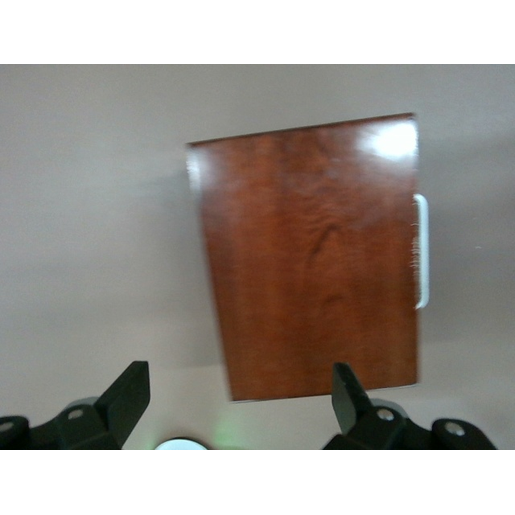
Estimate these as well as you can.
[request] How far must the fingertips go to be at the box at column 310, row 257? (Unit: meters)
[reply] Approx. 0.238 m.
